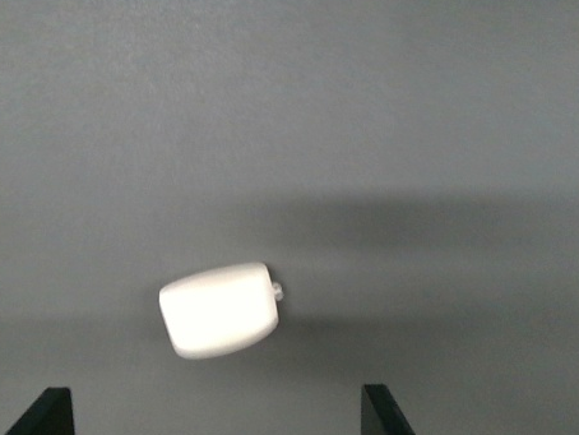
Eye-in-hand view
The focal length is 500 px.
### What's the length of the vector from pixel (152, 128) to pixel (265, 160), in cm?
6.4cm

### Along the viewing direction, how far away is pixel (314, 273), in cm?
28.3cm

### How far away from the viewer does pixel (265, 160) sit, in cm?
27.1cm

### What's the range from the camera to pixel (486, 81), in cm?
26.7cm

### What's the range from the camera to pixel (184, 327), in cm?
26.4cm

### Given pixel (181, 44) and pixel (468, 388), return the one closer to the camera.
pixel (181, 44)

